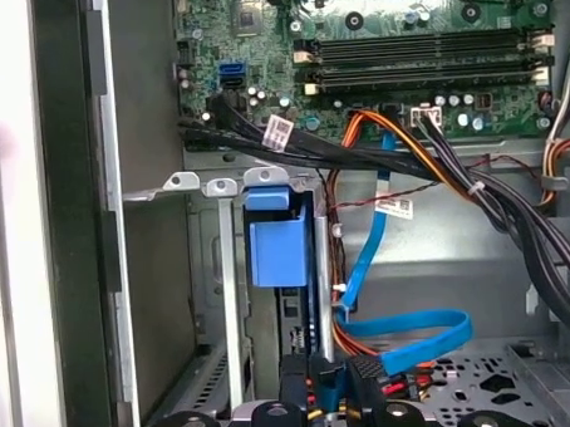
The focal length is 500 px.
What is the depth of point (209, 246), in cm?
35.8
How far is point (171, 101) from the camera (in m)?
0.311
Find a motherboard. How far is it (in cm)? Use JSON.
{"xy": [322, 8], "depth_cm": 32.9}
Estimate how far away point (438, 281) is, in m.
0.350
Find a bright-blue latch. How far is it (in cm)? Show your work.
Position in the image: (278, 240)
Endpoints: (274, 186), (283, 287)
Span in the image = sqrt((283 - 274)**2 + (287 - 186)**2) = 101 px
Real span ~ 4.1 cm
Distance = focal length * real span / span in the image = 500 * 4.1 / 101 = 20.3 cm
